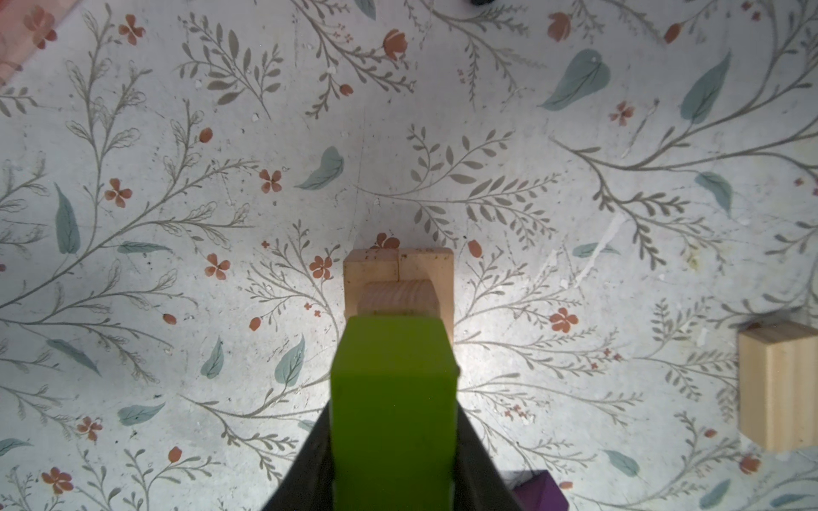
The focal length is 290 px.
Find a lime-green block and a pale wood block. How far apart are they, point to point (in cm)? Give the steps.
Lime-green block: at (393, 377), depth ≈ 6.4 cm
Pale wood block: at (379, 268), depth ≈ 12.7 cm
Difference in the image plane ≈ 2.0 cm
Depth difference = 12.7 - 6.4 = 6.3 cm
Distance = √(difference in the image plane² + depth difference²) = √(2.0² + 6.3²) = 6.6 cm
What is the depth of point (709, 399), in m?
0.16
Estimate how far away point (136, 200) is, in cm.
15.4
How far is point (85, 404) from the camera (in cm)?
17.6
